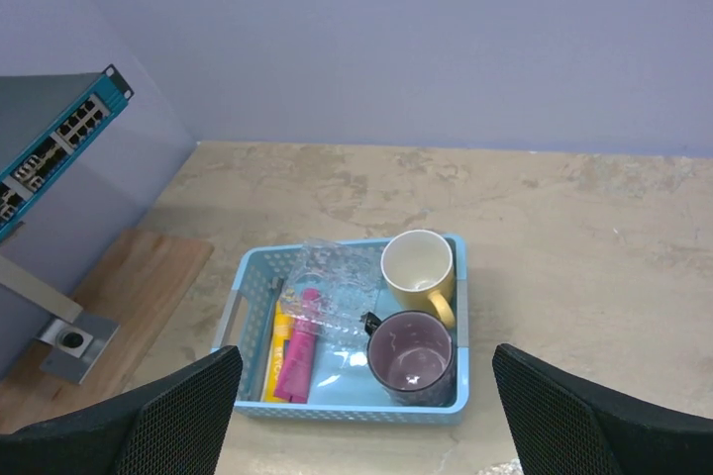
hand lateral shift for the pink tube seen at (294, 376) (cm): left 9.1
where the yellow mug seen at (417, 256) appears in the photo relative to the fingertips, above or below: above
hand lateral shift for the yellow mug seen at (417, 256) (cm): right 5.8
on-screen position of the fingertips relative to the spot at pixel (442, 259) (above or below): below
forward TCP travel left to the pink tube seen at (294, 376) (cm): 19.4
